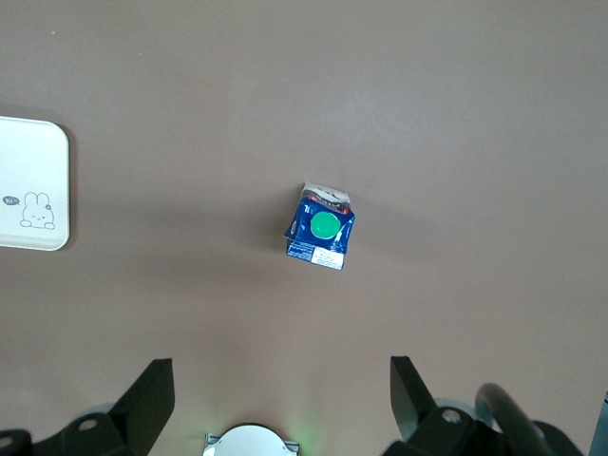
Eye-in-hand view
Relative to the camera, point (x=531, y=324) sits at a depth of 68.1 cm.
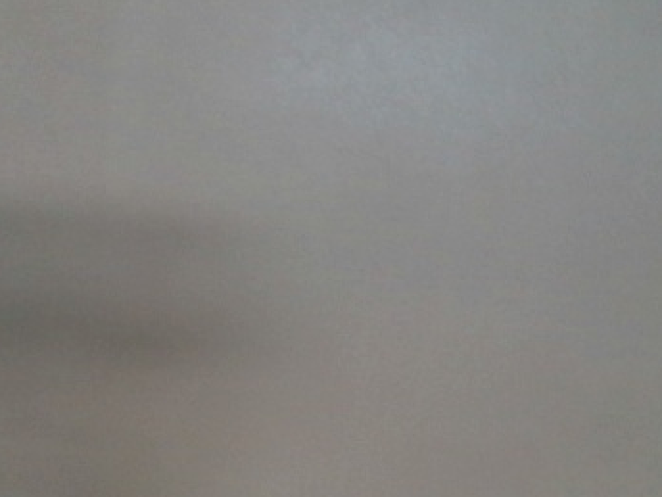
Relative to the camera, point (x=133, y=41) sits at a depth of 59.2 cm.
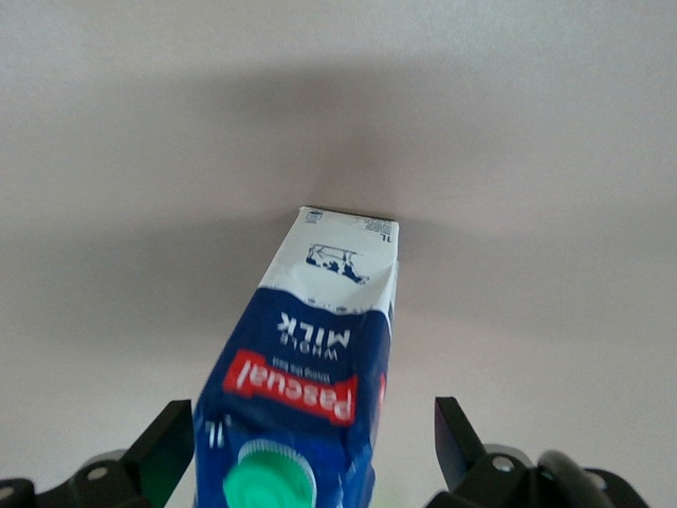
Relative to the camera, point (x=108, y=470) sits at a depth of 10.4 cm.
